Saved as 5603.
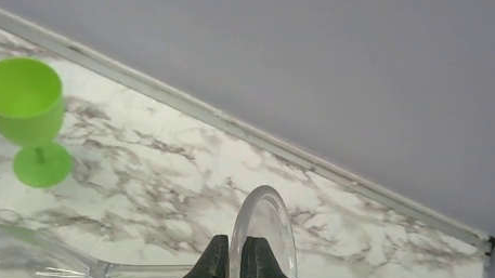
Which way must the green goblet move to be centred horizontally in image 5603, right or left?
Right
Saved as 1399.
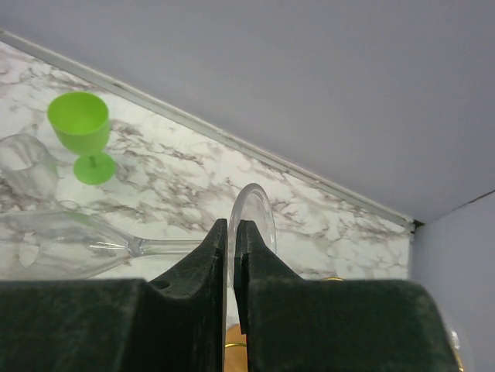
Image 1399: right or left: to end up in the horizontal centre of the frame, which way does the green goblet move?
Right
